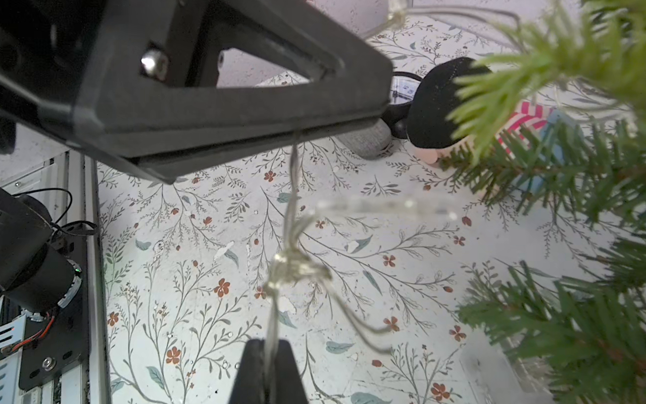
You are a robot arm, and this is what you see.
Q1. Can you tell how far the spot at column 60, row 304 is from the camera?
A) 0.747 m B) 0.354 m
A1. B

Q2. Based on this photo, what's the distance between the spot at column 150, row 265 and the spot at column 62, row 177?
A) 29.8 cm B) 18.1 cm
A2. A

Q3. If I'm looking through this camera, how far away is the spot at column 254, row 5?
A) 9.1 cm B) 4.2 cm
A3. A

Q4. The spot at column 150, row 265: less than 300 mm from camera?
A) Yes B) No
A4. B

